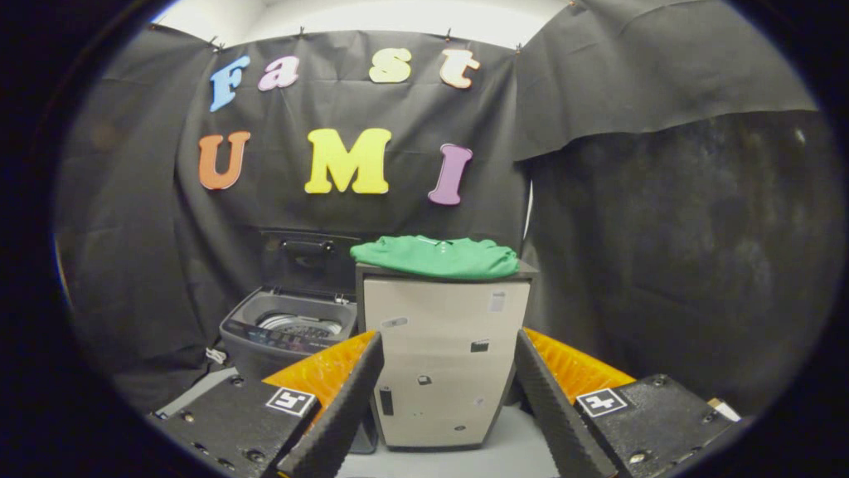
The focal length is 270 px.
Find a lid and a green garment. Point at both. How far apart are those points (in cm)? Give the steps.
Lid: pixel (327, 270), depth ≈ 89.4 cm
Green garment: pixel (459, 258), depth ≈ 55.7 cm
Difference across the image ≈ 49.1 cm
Depth difference = 89.4 - 55.7 = 33.7 cm
Straight-line distance = sqrt(difference across the image^2 + depth difference^2) = sqrt(49.1^2 + 33.7^2) = 59.6 cm
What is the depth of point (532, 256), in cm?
112.3
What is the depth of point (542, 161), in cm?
102.2
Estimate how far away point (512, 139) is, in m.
1.127
